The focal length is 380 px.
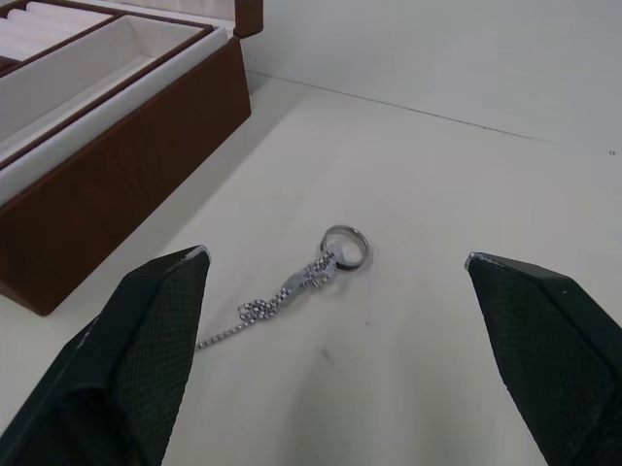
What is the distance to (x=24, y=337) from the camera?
0.503 feet

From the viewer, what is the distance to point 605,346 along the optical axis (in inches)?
2.37

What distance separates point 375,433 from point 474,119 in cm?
20.2

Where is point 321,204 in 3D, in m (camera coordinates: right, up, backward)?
(0.006, 0.014, -0.198)

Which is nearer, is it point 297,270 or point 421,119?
point 297,270

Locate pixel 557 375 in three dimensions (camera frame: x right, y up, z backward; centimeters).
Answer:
(4.5, -2.6, -6.8)

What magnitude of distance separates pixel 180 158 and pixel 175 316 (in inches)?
5.71

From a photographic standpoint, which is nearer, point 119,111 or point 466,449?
point 466,449

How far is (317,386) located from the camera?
0.446ft

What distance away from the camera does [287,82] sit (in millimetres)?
285

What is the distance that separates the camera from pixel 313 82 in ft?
0.932

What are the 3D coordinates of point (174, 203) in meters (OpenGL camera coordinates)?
(-0.072, 0.015, -0.202)

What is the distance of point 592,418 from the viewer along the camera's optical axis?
6.0cm

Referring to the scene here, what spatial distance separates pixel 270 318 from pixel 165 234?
73mm

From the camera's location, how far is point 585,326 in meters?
0.064

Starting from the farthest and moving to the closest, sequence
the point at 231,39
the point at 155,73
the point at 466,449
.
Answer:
1. the point at 231,39
2. the point at 155,73
3. the point at 466,449

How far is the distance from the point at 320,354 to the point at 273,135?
0.485ft

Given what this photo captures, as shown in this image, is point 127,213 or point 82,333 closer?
point 82,333

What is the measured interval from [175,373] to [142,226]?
5.18 inches

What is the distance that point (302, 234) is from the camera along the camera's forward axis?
18.4 cm

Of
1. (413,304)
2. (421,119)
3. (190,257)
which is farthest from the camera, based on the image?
(421,119)

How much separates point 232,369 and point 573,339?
0.366ft

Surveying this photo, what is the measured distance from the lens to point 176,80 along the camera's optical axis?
0.612 feet
